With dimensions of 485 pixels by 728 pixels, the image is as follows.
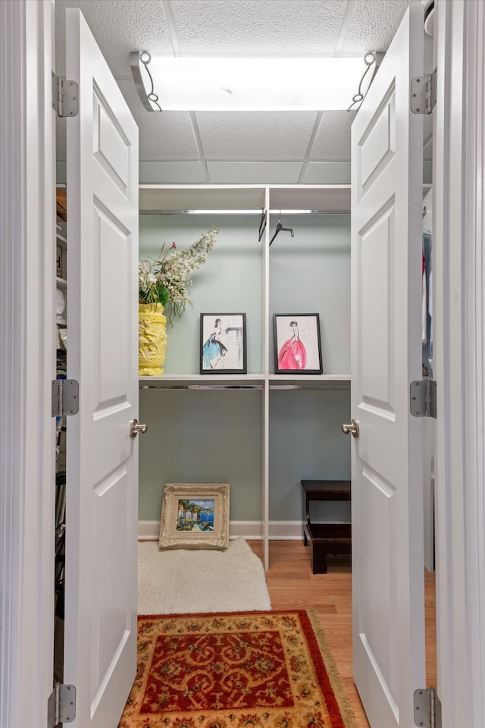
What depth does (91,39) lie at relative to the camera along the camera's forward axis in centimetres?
104

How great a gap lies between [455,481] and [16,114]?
116cm

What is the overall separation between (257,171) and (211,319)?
938 mm

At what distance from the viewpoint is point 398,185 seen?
104 centimetres

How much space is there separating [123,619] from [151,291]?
1.67m

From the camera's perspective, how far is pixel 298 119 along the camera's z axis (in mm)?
1850

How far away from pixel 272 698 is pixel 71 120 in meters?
1.88

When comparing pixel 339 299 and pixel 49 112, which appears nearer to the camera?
pixel 49 112

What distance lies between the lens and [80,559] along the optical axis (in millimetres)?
965

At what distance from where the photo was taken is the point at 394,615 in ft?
3.56

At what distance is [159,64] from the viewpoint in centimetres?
155

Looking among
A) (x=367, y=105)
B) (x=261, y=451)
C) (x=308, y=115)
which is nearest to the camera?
(x=367, y=105)

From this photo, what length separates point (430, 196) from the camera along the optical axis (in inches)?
77.7

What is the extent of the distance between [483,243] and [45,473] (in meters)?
1.03

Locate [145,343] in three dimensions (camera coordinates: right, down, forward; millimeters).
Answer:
(-575, -123, 2400)

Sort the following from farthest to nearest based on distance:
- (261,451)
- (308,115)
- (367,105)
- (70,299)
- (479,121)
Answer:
(261,451), (308,115), (367,105), (70,299), (479,121)

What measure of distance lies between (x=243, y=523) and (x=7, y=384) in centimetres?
223

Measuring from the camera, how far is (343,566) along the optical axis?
94.1 inches

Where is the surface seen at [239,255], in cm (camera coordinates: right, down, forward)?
(-2, -72, 273)

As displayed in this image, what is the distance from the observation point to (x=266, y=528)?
91.3 inches

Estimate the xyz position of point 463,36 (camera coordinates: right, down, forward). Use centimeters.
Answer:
(44, -65, 81)

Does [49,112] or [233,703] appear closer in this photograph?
[49,112]

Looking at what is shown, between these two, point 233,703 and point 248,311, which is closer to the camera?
point 233,703
